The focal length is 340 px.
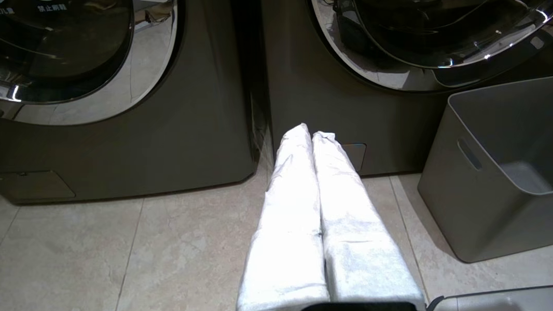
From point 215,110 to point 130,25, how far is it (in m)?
0.24

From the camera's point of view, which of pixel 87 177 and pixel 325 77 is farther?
pixel 87 177

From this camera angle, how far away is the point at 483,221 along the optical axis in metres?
0.65

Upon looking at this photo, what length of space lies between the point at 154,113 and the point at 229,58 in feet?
0.65

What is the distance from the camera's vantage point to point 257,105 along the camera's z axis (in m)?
0.85

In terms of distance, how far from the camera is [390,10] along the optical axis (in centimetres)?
58.3

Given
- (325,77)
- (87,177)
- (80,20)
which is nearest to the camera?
(80,20)

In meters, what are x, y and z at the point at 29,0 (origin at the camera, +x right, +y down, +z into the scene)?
(-0.372, -0.234, 0.511)

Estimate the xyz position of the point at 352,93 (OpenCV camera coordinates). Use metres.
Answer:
(0.156, -0.128, 0.702)

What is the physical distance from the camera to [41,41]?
570 millimetres

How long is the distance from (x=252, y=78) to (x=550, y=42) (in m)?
0.60

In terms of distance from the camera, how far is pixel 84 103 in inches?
25.45

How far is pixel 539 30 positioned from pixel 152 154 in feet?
2.75

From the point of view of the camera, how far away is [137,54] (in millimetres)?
583

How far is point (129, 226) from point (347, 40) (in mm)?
704

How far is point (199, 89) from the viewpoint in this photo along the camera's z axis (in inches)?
26.97

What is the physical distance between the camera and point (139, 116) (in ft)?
2.34

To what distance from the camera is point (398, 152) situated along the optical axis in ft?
2.84

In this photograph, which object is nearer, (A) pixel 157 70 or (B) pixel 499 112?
(A) pixel 157 70

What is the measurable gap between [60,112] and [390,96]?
660 millimetres

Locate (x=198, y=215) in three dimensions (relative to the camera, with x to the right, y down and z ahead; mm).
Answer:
(-206, 158, 900)

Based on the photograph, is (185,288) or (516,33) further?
(185,288)

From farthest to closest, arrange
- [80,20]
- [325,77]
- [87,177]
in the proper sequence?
[87,177], [325,77], [80,20]
